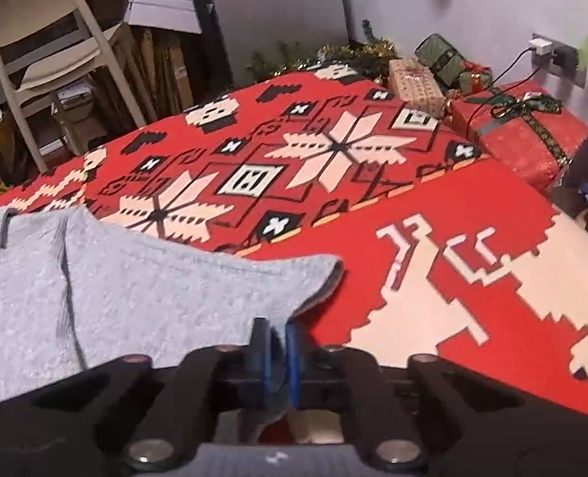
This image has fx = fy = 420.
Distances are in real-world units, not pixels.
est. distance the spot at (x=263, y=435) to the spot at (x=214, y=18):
57.2 inches
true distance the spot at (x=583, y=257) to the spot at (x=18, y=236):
13.9 inches
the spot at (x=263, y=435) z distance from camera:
5.4 inches
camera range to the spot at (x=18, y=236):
10.2 inches
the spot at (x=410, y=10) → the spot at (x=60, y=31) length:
53.5 inches
